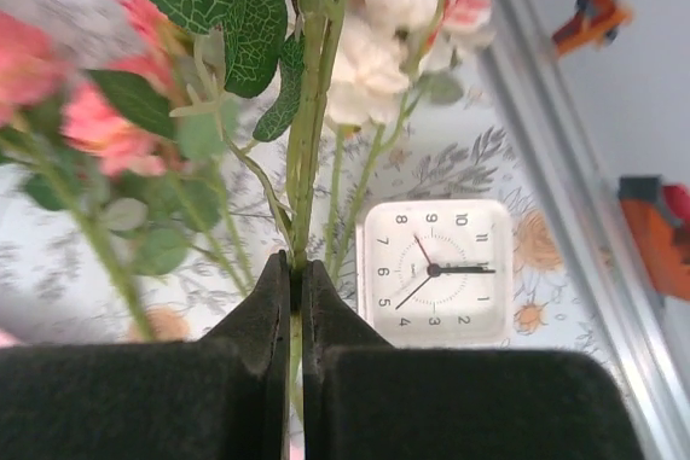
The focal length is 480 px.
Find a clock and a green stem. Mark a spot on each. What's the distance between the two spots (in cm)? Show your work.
Clock: at (433, 257), depth ≈ 26.9 cm
Green stem: at (340, 135), depth ≈ 29.6 cm
Difference across the image ≈ 8.9 cm
Depth difference = 29.6 − 26.9 = 2.7 cm
Straight-line distance = √(difference across the image² + depth difference²) = √(8.9² + 2.7²) = 9.3 cm
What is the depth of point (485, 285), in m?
0.269
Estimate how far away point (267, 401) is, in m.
0.048
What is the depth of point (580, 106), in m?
0.340
